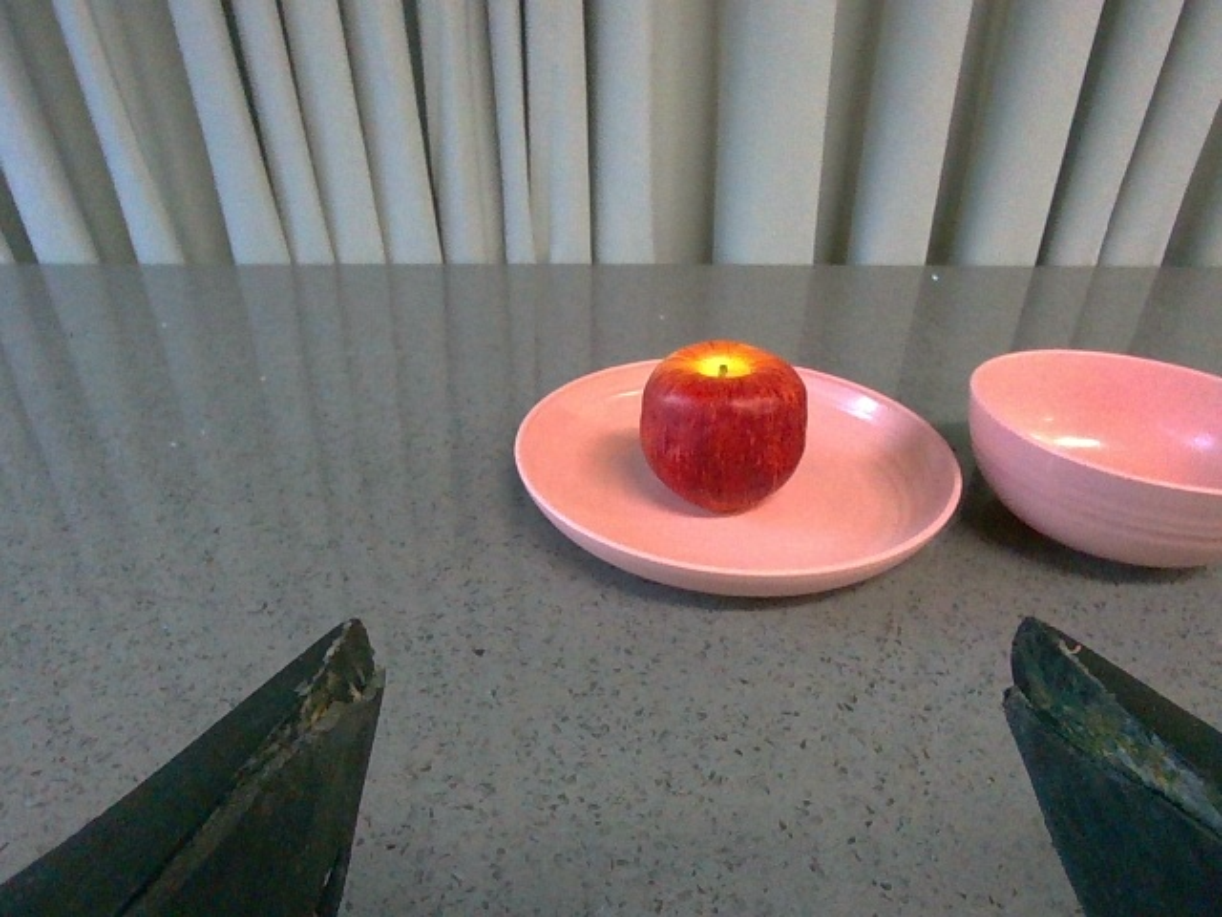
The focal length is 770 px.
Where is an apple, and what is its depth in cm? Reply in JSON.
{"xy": [724, 426], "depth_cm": 29.8}
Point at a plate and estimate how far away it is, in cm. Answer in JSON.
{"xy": [858, 518], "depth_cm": 33.1}
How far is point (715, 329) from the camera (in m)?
0.563
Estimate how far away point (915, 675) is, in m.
0.258
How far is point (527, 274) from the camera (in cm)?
67.7
